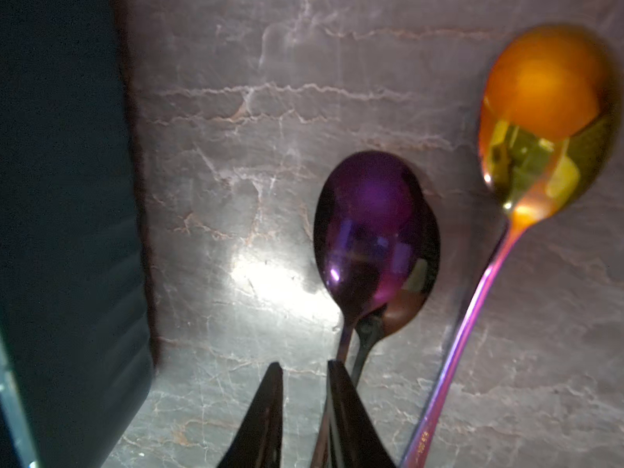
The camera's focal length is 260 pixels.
To line up with the darker spoon near (411, 307), should the gripper head left or head right?
Answer: right
Which is it in the photo: is the darker spoon near (411, 307) to the left or to the right of the gold spoon near (545, 113)?
Answer: left
Relative to the photo, should the gold spoon near (545, 113) be pushed down or up so it arrives at the darker spoon near (411, 307)?
Answer: down
